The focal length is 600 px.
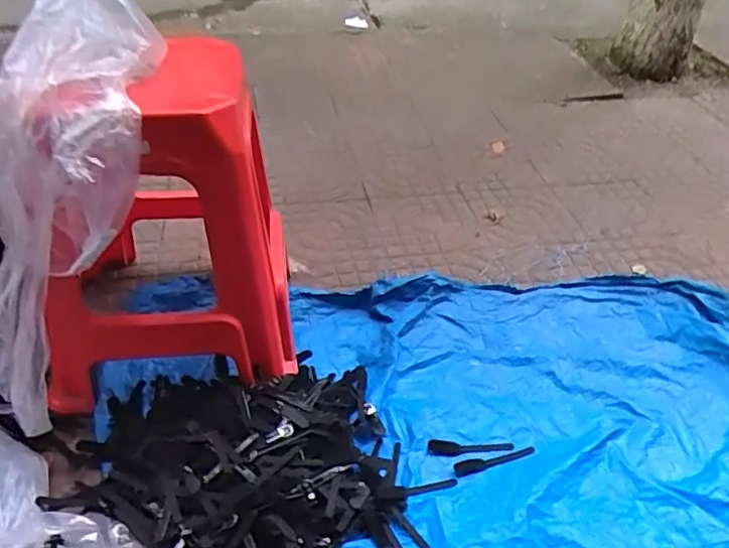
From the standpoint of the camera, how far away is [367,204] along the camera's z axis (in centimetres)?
152.5

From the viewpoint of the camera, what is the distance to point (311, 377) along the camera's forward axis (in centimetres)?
105.5

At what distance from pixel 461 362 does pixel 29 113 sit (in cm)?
81.3

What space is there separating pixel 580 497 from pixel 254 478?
49.4 cm

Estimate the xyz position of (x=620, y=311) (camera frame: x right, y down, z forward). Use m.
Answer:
(0.548, 0.081, 1.290)

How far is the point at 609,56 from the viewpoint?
2.621 metres

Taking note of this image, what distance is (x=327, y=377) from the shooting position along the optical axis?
107.0 cm

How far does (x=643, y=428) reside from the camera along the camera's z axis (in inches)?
41.00

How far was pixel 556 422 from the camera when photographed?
1.048 meters

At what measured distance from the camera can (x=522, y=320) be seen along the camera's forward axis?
1.256 meters

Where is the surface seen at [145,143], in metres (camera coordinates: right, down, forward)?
(-0.276, -0.164, 0.760)

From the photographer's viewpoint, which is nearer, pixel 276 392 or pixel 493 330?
pixel 276 392

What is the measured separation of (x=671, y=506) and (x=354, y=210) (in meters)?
0.927

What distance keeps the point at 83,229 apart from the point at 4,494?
14.70 inches

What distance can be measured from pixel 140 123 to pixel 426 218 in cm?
90.6

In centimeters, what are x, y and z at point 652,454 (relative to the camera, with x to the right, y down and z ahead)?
(48.1, 30.1, 100.6)

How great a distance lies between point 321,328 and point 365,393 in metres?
0.218

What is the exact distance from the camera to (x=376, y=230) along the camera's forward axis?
1462 mm

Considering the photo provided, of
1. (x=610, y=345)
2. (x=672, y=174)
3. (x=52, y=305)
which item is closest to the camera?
(x=52, y=305)

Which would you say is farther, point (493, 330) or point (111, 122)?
point (493, 330)

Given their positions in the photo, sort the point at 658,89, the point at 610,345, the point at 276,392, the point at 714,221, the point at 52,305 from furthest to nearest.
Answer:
the point at 658,89, the point at 714,221, the point at 610,345, the point at 276,392, the point at 52,305

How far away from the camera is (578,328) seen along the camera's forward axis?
124.0 cm

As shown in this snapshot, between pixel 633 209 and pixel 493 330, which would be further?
pixel 633 209
